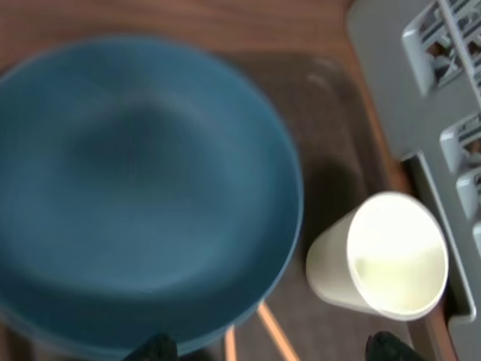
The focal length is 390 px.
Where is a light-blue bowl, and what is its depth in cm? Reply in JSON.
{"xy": [125, 191], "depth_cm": 27.2}
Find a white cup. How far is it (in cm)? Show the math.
Pixel: (376, 257)
Edges: (318, 237), (446, 268)
Span in the image = √((446 − 318)² + (268 − 237)²) = 132 px
True span ≈ 8.7 cm
Distance = focal length × true span / span in the image = 390 × 8.7 / 132 = 25.7 cm
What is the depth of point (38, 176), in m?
0.248
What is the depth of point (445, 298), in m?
0.350
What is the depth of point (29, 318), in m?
0.197
